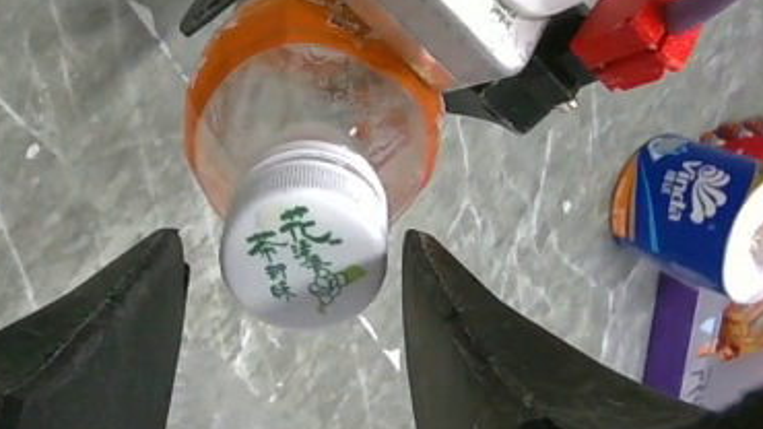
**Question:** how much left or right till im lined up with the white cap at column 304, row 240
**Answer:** 0.3 centimetres to the right

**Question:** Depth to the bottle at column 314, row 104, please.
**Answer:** approx. 16.7 centimetres

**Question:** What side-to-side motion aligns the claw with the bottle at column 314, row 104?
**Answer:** 0.4 centimetres to the right

